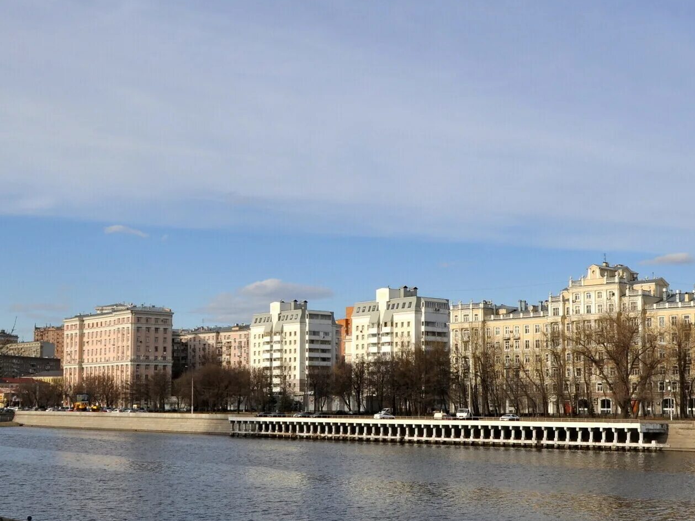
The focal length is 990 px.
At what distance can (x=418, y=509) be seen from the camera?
43683mm

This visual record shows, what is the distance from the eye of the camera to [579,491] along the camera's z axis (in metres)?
51.7

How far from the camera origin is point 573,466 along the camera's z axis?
232 feet

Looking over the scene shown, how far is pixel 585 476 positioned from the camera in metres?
61.5

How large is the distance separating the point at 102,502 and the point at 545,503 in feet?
70.2

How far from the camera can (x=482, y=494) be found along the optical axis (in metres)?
50.2

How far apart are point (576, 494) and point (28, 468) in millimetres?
41040

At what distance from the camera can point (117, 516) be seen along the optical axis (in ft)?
138

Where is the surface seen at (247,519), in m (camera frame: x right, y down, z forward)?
(-4.24, 10.94, 41.23)

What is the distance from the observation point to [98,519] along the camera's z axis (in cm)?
4074

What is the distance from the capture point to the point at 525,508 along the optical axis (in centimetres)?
4324

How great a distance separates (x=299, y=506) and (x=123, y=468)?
28786mm

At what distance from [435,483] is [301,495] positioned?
10230 mm

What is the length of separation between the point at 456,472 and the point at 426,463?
10.8 meters

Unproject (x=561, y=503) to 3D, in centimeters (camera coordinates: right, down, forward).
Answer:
(1012, 1149, 4554)

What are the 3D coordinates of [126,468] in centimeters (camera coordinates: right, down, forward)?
(-1579, 1492, 7029)

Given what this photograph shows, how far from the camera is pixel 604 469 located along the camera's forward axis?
67.0m
